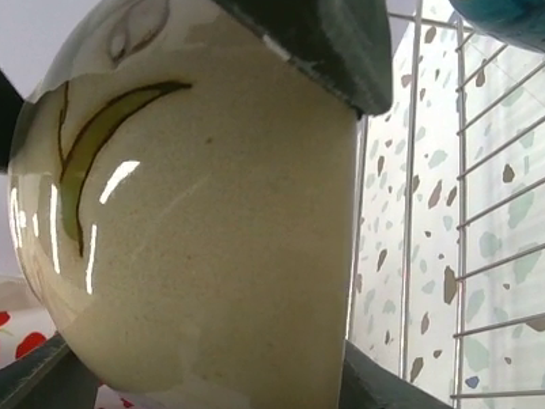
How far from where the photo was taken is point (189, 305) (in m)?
0.08

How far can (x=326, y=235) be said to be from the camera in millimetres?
74

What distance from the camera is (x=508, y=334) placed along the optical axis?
268 millimetres

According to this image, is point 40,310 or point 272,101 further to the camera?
point 40,310

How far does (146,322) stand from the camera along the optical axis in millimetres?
78

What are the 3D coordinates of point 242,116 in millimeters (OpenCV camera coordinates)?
(-4, -12, 75)

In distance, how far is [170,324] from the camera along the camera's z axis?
0.08m

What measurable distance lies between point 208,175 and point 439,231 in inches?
12.00

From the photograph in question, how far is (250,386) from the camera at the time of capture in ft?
0.26

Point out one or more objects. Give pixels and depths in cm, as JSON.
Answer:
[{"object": "tan bowl", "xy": [200, 184], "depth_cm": 7.5}]

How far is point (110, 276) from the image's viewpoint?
79 millimetres

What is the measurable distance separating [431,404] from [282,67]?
0.06 m

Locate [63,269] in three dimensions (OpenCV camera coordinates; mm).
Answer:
(-34, 11, 84)

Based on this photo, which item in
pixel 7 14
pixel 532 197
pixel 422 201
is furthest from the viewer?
pixel 7 14

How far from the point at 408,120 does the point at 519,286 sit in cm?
20.5

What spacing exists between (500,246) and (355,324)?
6.94 inches

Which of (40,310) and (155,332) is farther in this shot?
(40,310)

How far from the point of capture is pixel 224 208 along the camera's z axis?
74 mm
